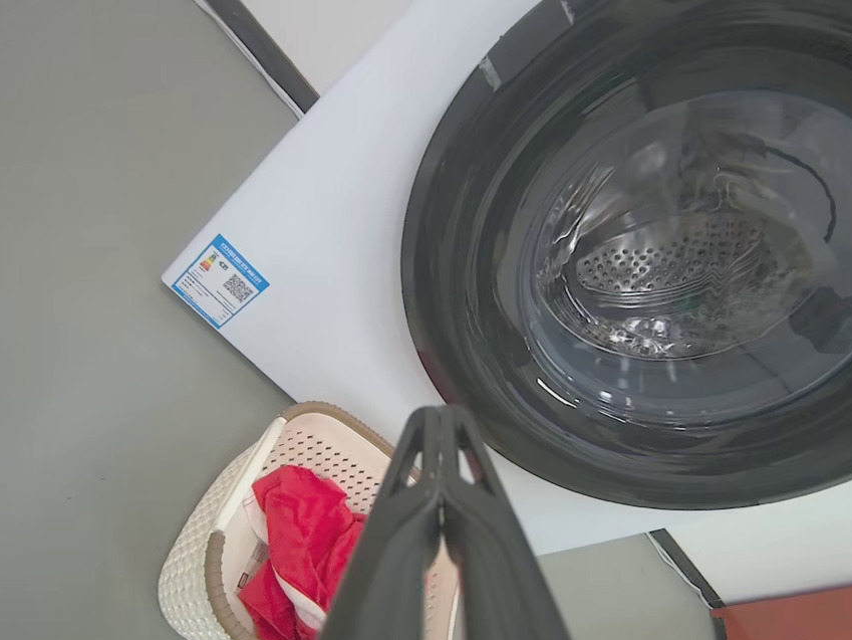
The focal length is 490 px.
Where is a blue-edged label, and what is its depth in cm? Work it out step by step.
Location: (219, 284)
Edge pixels: (195, 260), (242, 307)
Size in pixels = sqrt((242 - 195)**2 + (307 - 260)**2) = 66 px
True size ~ 6.7 cm
Distance from the camera = focal length * true size / size in pixels = 490 * 6.7 / 66 = 49.7 cm
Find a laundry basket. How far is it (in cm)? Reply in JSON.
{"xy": [316, 438], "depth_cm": 51.9}
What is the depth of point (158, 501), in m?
0.464
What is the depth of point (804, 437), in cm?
43.5
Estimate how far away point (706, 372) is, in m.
0.482
